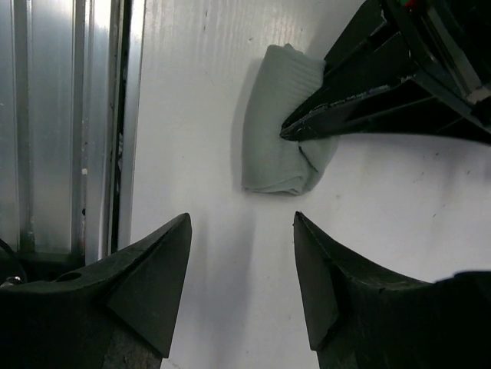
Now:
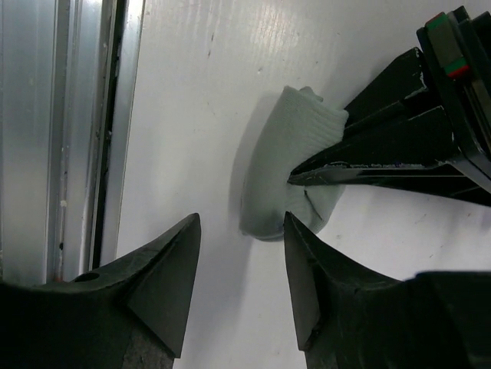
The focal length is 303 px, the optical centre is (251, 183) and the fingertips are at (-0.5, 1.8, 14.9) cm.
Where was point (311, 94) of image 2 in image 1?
[291, 49]
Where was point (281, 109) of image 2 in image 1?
[265, 65]
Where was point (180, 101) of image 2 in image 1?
[181, 73]
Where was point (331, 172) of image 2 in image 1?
[318, 120]
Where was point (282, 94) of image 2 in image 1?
[266, 52]
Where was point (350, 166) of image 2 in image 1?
[331, 105]
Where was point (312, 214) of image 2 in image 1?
[308, 169]
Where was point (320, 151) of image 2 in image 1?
[305, 99]
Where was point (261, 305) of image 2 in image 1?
[269, 265]
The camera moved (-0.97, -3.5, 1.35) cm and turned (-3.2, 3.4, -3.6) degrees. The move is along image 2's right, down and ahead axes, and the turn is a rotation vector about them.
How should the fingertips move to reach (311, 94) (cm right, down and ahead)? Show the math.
Same point in image 1: (291, 49)
Lens distortion: small
With the camera's turn undone = (291, 49) rotated by (3.2, -3.4, 3.6) degrees = (283, 32)
Parallax in y = 32 - 94 = -62 px
Pixels from centre = 32 - 183 = -151 px
Depth = (focal length × move down - pixels from centre × move ahead) / parallax = (303 × (-3.5) - (-151) × 1.35) / (-62) = (-1060.5 - (-203.85)) / (-62) = -856.65 / (-62) = 13.8 cm
Right of the camera = (x - centre x) × depth / focal length = (311 - 251) × 13.8 / 303 = 2.7 cm
Down from the camera = (y - centre y) × depth / focal length = (94 - 183) × 13.8 / 303 = -4.1 cm
From the fingertips = (right, down, depth) - fingertips = (2.7, -4.1, 13.8) - (-0.5, 1.8, 14.9) = (3.2, -5.9, -1.1) cm
Would closing now pinch that exact spot? no
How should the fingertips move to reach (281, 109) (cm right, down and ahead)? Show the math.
Same point in image 1: (265, 65)
Lens distortion: small
With the camera's turn undone = (265, 65) rotated by (3.2, -3.4, 3.6) degrees = (255, 46)
Parallax in y = 46 - 109 = -63 px
Pixels from centre = 46 - 183 = -137 px
Depth = (focal length × move down - pixels from centre × move ahead) / parallax = (303 × (-3.5) - (-137) × 1.35) / (-63) = (-1060.5 - (-184.95)) / (-63) = -875.55 / (-63) = 13.9 cm
Right of the camera = (x - centre x) × depth / focal length = (281 - 251) × 13.9 / 303 = 1.4 cm
Down from the camera = (y - centre y) × depth / focal length = (109 - 183) × 13.9 / 303 = -3.4 cm
From the fingertips = (right, down, depth) - fingertips = (1.4, -3.4, 13.9) - (-0.5, 1.8, 14.9) = (1.9, -5.2, -1.0) cm
Would closing now pinch that exact spot? no
